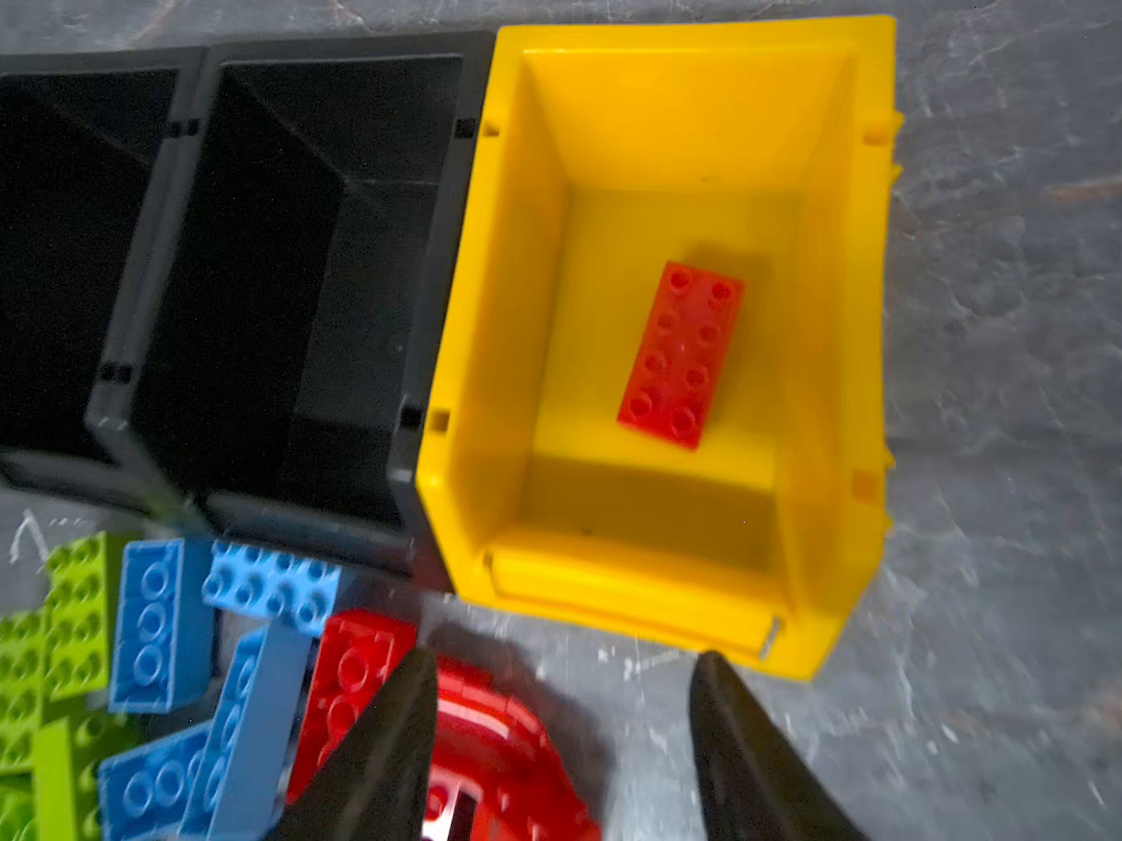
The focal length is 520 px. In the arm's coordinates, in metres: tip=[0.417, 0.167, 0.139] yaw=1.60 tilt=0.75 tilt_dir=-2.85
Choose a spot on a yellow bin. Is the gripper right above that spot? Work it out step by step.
Yellow bin: at (692, 38)
Where the gripper would land: (616, 603)
Gap right in the picture ≈ 0.035 m
Gap up in the picture ≈ 0.155 m
Picture right, in the arm's axes = (cos(yaw), sin(yaw)) = (cos(1.60), sin(1.60)) = (-0.029, 1.000)
Picture up, in the arm's axes = (-sin(yaw), cos(yaw)) = (-1.000, -0.029)
Move = gap right × picture right + gap up × picture up = 0.035 × (-0.029, 1.000) + 0.155 × (-1.000, -0.029) = (-0.156, 0.031) m
Target = tip + move = (0.417, 0.167) + (-0.156, 0.031) = (0.261, 0.198) m
Distance to move = √((-0.156)² + 0.031²) = 0.159 m
Lined up (within 0.02 m)? 0.159 ≥ 0.02, so no
